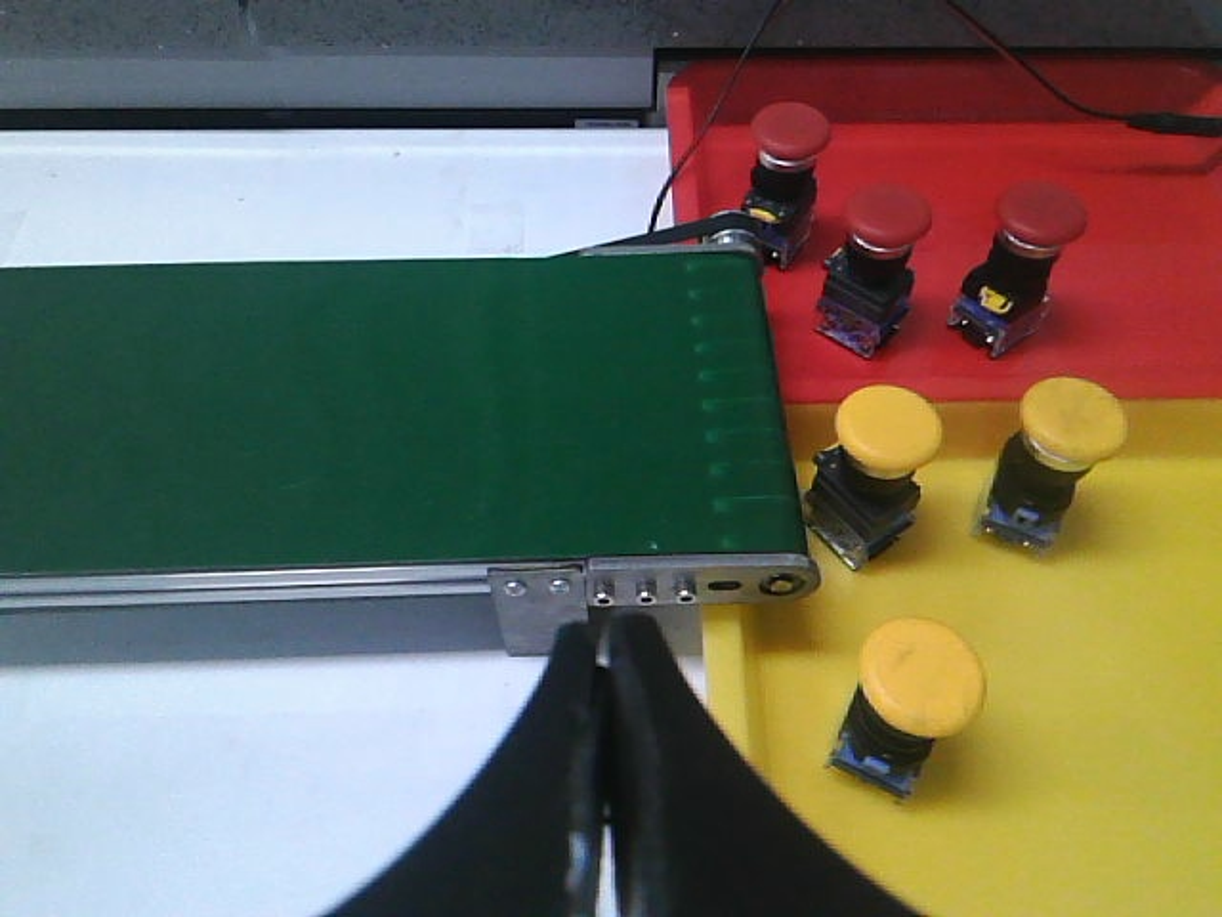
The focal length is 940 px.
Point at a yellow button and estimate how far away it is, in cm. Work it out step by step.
Pixel: (923, 677)
Opposite edges: (881, 715), (959, 637)
Apparent size = √((959 − 881)² + (715 − 637)²) = 110 px
Actual size ≈ 3.6 cm
Depth = focal length × actual size / apparent size = 940 × 3.6 / 110 = 30.8 cm
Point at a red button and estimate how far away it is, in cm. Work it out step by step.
Pixel: (1041, 214)
Opposite edges: (999, 214), (1085, 214)
Apparent size = 1085 − 999 = 86 px
Actual size ≈ 3.6 cm
Depth = focal length × actual size / apparent size = 940 × 3.6 / 86 = 39.3 cm
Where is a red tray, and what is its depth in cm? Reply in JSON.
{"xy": [957, 128], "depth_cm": 56.4}
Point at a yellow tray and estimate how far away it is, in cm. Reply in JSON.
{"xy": [1075, 801], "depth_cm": 33.4}
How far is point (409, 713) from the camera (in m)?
0.362
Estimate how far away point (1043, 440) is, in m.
0.341
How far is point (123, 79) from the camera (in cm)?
55.5
